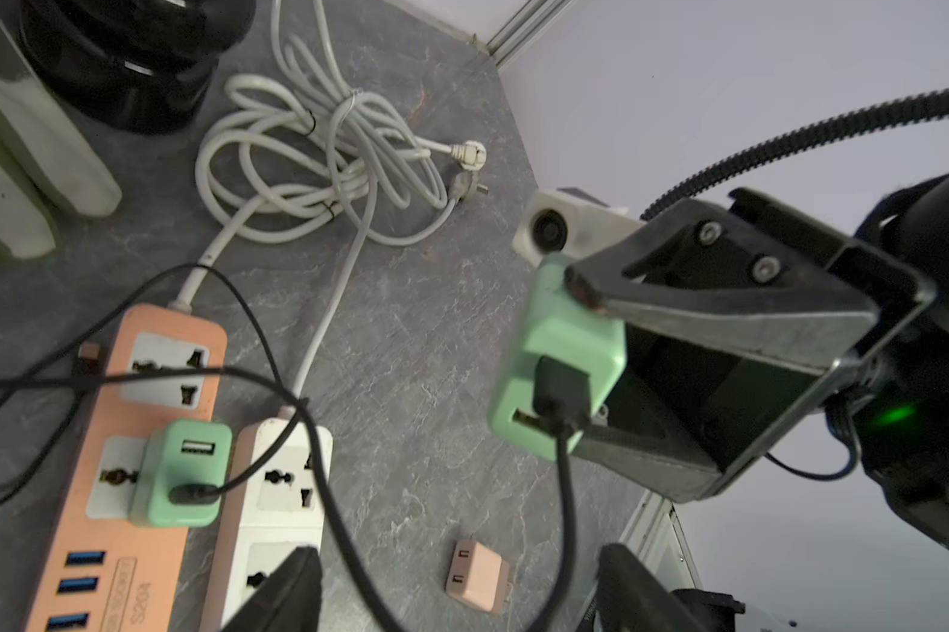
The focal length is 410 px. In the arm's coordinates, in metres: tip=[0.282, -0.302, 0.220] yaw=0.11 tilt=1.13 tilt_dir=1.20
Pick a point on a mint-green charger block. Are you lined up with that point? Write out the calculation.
Mint-green charger block: at (546, 329)
Where the gripper would land if lowered vertically: (201, 561)
Error right in the image ~ -0.002 m
Error up in the image ~ 0.046 m
Image right, in the arm's axes = (cos(yaw), sin(yaw)) = (cos(0.11), sin(0.11)) = (0.994, 0.110)
Image up, in the arm's axes = (-sin(yaw), cos(yaw)) = (-0.110, 0.994)
Move = error right * image right + error up * image up = -0.002 * (0.994, 0.110) + 0.046 * (-0.110, 0.994) = (-0.007, 0.046) m
New position = tip + move = (0.282, -0.302) + (-0.007, 0.046) = (0.275, -0.256) m
Length of the move = sqrt((-0.007)**2 + 0.046**2) = 0.047 m
Lined up (within 0.02 m)? 0.047 >= 0.02, so no
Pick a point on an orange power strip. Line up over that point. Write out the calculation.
Orange power strip: at (163, 546)
Where the gripper would land if lowered vertically: (201, 561)
Error right in the image ~ -0.025 m
Error up in the image ~ 0.007 m
Image right, in the arm's axes = (cos(yaw), sin(yaw)) = (cos(0.11), sin(0.11)) = (0.994, 0.110)
Image up, in the arm's axes = (-sin(yaw), cos(yaw)) = (-0.110, 0.994)
Move = error right * image right + error up * image up = -0.025 * (0.994, 0.110) + 0.007 * (-0.110, 0.994) = (-0.026, 0.004) m
New position = tip + move = (0.282, -0.302) + (-0.026, 0.004) = (0.256, -0.298) m
Length of the move = sqrt((-0.026)**2 + 0.004**2) = 0.026 m
Lined up before the move (within 0.02 m)? 0.026 >= 0.02, so no
